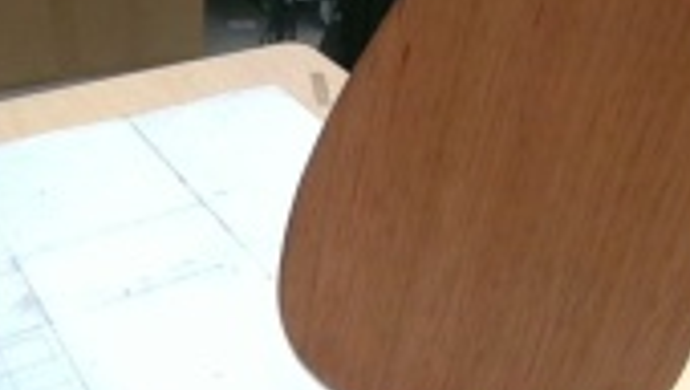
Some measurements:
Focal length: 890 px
Q: What is the Euclidean distance between the spot at pixel (184, 294) and the spot at pixel (200, 95)?
Options: 65 millimetres | 273 millimetres | 134 millimetres
A: 273 millimetres
Q: What is the Euclidean distance between the spot at pixel (164, 50) and the spot at pixel (18, 262)?
Options: 499 millimetres | 936 millimetres | 1754 millimetres | 3289 millimetres
A: 1754 millimetres
Q: What is the Euclidean distance between the spot at pixel (282, 359) and the spot at pixel (209, 26)?
Options: 511 millimetres | 813 millimetres | 1293 millimetres | 2057 millimetres
A: 2057 millimetres
